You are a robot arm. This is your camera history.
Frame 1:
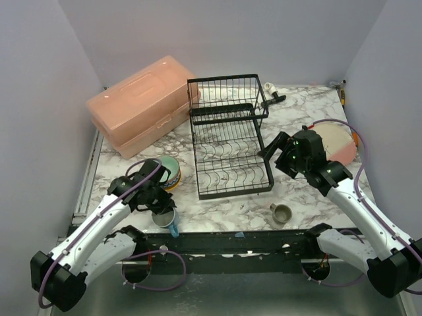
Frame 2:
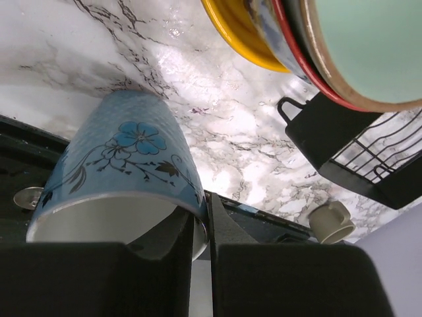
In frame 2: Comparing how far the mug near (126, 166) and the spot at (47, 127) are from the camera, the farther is the spot at (47, 127).
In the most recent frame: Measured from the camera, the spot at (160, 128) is 5.5 in away.
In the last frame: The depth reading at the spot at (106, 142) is 4.6 in.
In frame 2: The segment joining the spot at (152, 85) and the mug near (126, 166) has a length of 3.8 in.
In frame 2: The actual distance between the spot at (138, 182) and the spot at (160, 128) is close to 1.9 in.
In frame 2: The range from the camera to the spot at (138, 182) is 3.9 in.
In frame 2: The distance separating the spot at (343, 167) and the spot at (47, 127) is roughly 12.4 in.
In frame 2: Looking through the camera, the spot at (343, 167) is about 12.7 in away.
